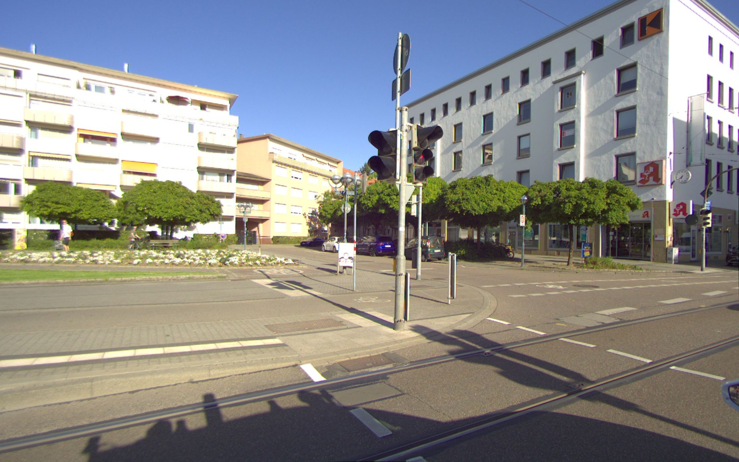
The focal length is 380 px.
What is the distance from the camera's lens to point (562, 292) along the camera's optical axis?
35.2 feet

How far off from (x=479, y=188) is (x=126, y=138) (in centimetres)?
3993

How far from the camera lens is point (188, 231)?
45.5m

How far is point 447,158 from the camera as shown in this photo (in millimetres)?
42319

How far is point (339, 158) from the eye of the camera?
245 ft

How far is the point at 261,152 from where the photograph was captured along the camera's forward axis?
188ft

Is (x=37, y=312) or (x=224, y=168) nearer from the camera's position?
(x=37, y=312)

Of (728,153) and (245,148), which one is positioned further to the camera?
(245,148)

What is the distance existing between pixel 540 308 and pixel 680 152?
2625 cm

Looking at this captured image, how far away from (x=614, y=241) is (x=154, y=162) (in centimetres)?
4672

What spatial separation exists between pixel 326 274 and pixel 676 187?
25616 millimetres

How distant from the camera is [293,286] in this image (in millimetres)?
11015

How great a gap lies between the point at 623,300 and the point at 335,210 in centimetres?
3114

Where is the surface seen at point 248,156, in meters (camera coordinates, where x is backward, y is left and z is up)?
(-58.41, 19.07, 11.44)

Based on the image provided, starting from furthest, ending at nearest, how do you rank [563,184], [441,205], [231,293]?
[441,205] → [563,184] → [231,293]

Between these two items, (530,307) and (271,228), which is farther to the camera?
(271,228)

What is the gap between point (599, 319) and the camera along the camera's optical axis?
7.27 metres

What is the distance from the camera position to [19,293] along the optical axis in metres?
8.62

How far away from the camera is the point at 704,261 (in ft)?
80.1

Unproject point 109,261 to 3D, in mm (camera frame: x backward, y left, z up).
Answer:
(-15851, 10992, -1109)

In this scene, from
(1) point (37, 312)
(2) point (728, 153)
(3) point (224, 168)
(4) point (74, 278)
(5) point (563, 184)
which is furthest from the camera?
(3) point (224, 168)

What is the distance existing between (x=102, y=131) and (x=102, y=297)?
1657 inches

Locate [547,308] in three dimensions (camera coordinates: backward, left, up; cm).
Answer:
(-808, -373, -153)
